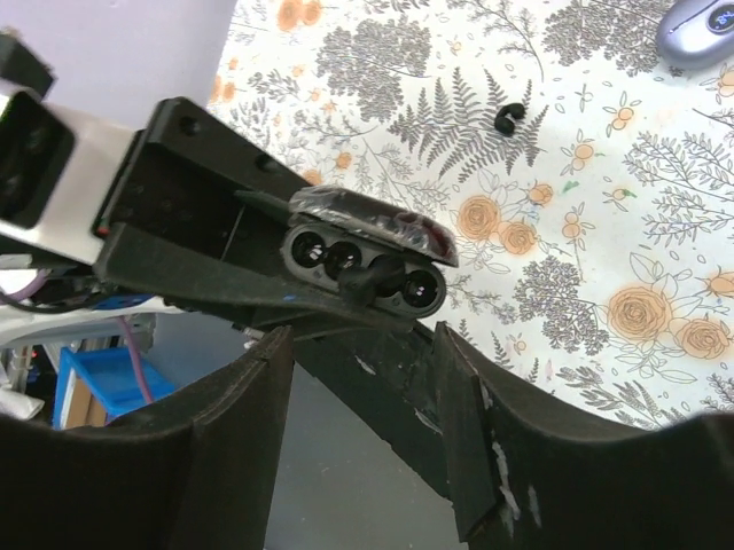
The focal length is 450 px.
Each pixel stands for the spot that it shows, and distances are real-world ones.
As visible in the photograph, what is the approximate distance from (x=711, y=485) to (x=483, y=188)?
1.259ft

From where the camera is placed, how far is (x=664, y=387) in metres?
0.32

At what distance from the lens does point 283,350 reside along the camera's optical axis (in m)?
0.13

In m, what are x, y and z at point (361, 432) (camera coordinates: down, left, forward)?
(0.166, 0.006, 0.490)

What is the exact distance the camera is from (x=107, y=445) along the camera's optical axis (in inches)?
1.68

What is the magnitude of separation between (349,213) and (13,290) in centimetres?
27.8

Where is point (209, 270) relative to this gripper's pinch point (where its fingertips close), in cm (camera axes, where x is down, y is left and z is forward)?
(-2.3, 6.2, 3.0)

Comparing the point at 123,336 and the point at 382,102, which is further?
the point at 123,336

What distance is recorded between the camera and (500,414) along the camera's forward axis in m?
0.08

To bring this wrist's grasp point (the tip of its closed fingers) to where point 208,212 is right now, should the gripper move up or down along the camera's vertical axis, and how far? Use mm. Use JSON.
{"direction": "up", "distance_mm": 49}

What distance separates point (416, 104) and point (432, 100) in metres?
0.02

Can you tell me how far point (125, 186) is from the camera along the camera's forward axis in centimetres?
17.5

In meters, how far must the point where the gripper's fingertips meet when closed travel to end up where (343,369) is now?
0.36

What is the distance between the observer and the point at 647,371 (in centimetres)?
32.1

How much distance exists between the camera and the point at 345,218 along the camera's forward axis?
158mm

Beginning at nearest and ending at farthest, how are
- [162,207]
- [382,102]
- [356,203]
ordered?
[356,203] → [162,207] → [382,102]

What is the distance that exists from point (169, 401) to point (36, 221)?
0.13 m

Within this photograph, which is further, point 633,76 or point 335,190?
point 633,76

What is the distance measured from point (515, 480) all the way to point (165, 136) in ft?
0.55

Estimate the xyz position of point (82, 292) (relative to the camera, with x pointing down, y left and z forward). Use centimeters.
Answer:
(0.8, 18.7, 29.3)

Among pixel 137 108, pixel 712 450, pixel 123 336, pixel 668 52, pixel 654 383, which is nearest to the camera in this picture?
pixel 712 450

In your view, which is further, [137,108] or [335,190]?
[137,108]

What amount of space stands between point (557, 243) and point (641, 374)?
0.373 ft

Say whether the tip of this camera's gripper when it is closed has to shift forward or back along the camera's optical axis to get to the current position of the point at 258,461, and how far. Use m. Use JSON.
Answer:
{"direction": "back", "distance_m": 0.050}

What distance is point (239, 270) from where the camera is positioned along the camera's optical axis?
18.3 cm

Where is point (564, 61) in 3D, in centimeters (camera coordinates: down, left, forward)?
(-17.3, -15.6, 35.2)

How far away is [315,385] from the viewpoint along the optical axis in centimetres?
53.1
